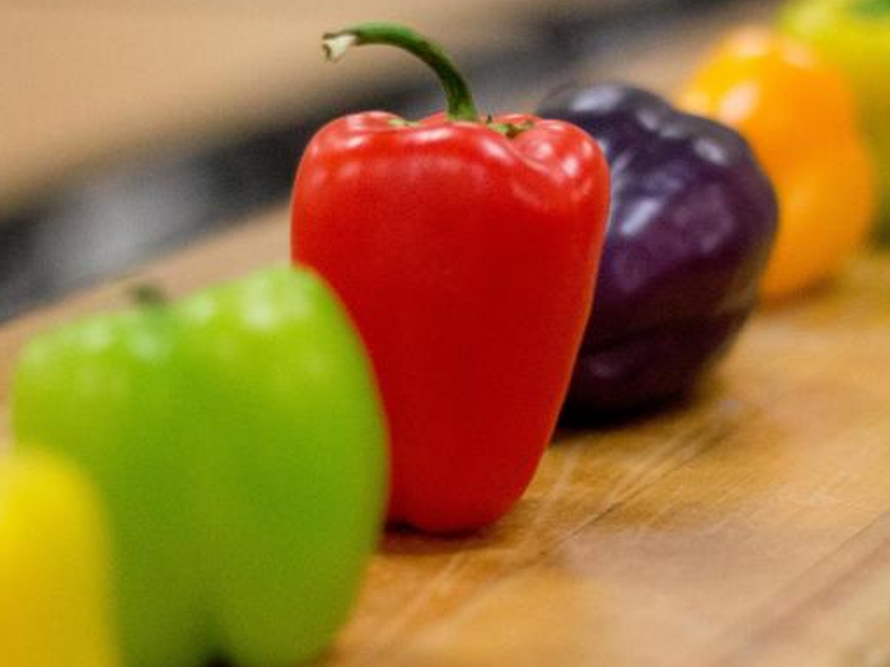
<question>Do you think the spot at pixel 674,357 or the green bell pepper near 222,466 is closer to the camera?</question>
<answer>the green bell pepper near 222,466</answer>
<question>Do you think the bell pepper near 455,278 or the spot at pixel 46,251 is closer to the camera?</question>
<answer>the bell pepper near 455,278</answer>
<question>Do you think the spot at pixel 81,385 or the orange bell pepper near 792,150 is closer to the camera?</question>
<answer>the spot at pixel 81,385</answer>
